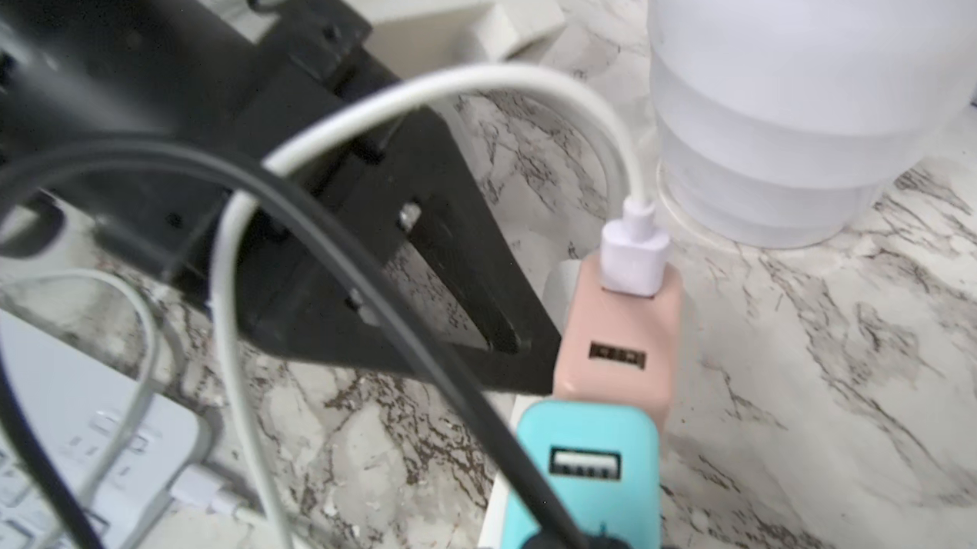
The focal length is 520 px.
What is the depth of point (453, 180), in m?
0.129
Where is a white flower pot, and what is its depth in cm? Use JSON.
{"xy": [801, 70], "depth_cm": 14.6}
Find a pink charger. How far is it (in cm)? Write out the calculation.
Pixel: (650, 381)
Edge pixels: (565, 327), (677, 351)
Size in the image = √((677 − 565)² + (351 − 327)²) = 115 px
Real size ≈ 2.6 cm
Distance = focal length × real size ÷ size in the image = 520 × 2.6 ÷ 115 = 11.8 cm
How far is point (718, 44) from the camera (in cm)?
15.5
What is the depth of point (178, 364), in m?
0.196
